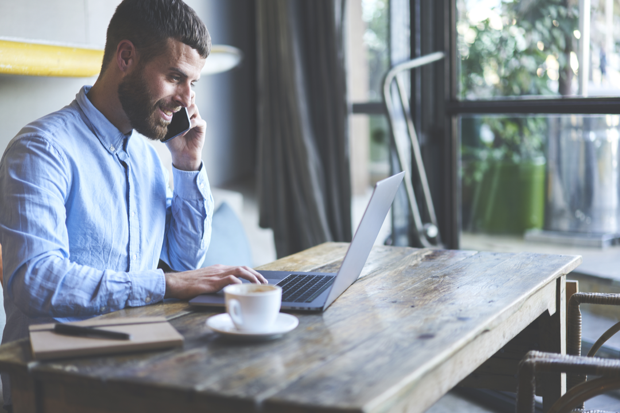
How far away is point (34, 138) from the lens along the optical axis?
3.82ft

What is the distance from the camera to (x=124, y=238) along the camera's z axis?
1308mm

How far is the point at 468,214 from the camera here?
8.61 ft

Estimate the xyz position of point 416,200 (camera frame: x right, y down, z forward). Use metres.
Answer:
(0.50, -0.03, 2.71)

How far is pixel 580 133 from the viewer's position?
2.22 metres

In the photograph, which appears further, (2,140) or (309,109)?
(309,109)

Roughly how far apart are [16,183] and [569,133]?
1970mm

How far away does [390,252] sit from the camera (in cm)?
159

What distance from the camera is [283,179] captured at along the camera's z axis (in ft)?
9.38

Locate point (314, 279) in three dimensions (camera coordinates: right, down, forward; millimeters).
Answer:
(11, 159, 1265)

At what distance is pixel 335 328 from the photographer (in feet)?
3.08

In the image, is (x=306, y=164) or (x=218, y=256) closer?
(x=218, y=256)

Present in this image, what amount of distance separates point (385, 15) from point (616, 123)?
1.13 meters

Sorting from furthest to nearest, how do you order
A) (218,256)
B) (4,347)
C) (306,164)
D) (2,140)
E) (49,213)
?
(306,164)
(218,256)
(2,140)
(49,213)
(4,347)

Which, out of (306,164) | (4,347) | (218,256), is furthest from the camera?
(306,164)

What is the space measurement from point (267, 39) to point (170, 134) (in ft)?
5.17

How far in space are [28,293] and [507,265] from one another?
1041 millimetres

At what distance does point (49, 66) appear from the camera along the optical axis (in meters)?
1.80

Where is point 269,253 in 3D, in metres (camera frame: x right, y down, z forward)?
(-0.22, 0.26, 3.18)

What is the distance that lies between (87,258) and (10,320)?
0.19 metres

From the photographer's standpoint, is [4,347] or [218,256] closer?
[4,347]

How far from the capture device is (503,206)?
2527mm

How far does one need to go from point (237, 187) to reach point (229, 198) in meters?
0.41
